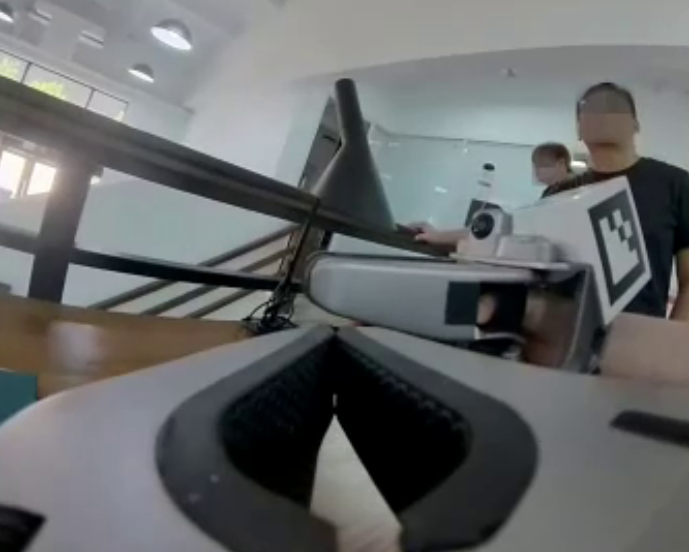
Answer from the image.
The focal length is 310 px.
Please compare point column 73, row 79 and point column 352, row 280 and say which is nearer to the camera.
Point column 352, row 280.
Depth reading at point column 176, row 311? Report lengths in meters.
Approx. 2.05 m.
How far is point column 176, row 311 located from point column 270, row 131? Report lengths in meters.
Approx. 2.26 m.
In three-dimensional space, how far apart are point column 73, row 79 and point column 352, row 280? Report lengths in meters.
Approx. 6.63 m.
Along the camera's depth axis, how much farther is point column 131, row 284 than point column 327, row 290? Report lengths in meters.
Approx. 1.55 m.
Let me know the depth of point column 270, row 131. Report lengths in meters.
Approx. 3.22 m.
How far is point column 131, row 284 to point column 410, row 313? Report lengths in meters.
Approx. 2.02 m.
